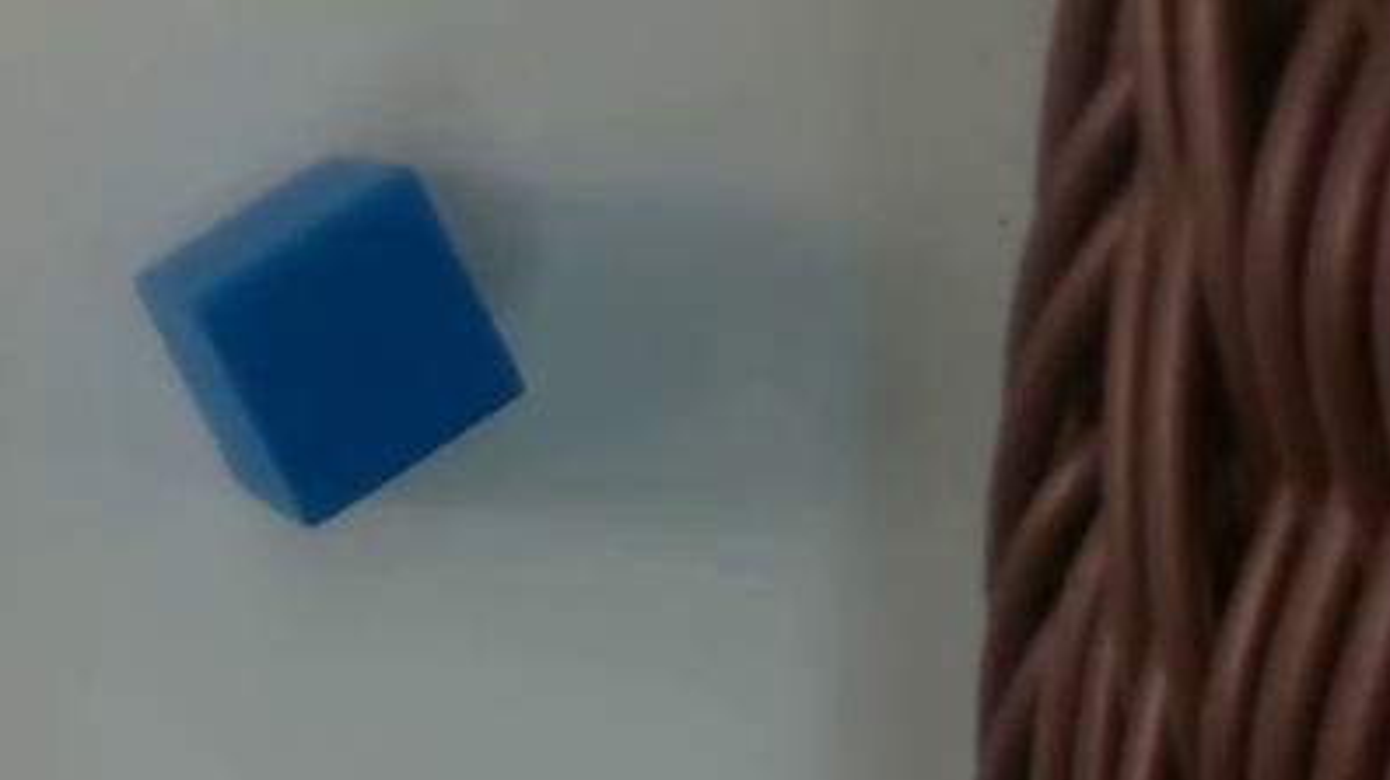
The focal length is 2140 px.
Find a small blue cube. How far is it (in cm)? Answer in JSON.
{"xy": [330, 334], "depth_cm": 23.7}
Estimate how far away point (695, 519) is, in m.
0.286
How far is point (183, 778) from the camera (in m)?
0.270
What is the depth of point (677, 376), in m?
0.281
